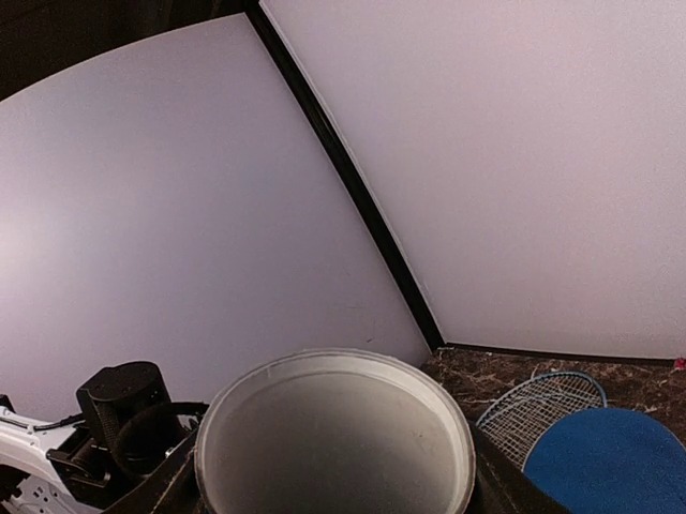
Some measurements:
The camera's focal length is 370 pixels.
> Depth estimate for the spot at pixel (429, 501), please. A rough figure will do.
7 cm
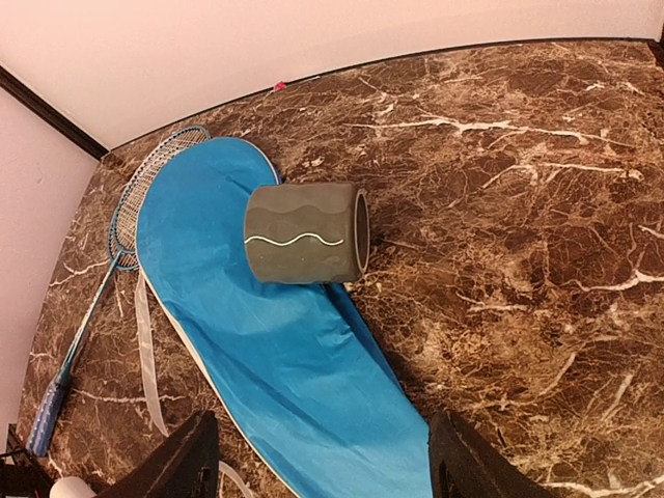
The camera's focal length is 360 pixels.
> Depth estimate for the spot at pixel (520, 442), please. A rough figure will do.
21 cm
